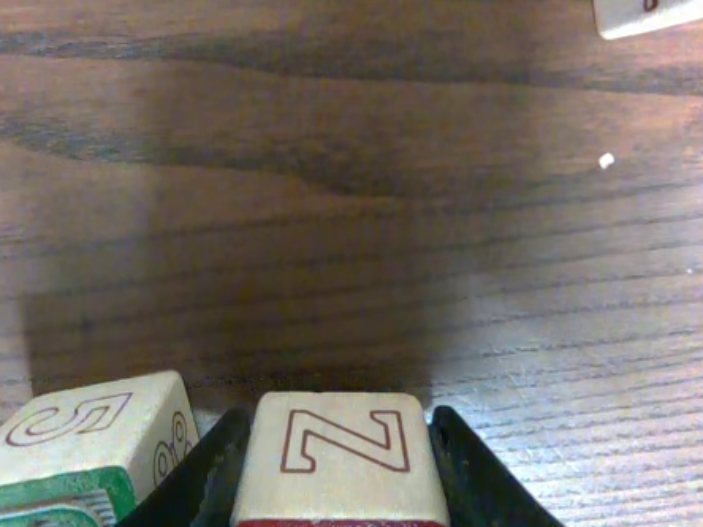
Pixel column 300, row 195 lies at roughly 0.093m from the camera.
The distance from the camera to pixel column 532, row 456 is 0.109m.
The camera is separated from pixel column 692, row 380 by 0.108m.
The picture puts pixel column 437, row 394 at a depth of 0.104m.
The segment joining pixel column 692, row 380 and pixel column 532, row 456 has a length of 0.036m.
